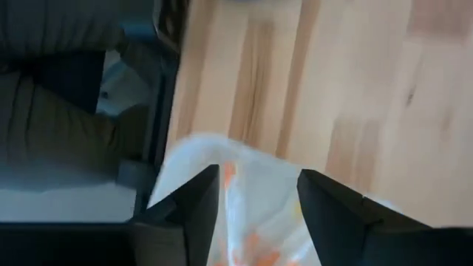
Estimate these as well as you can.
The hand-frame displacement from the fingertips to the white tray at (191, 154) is 5 cm left, 4 cm down and 10 cm forward.
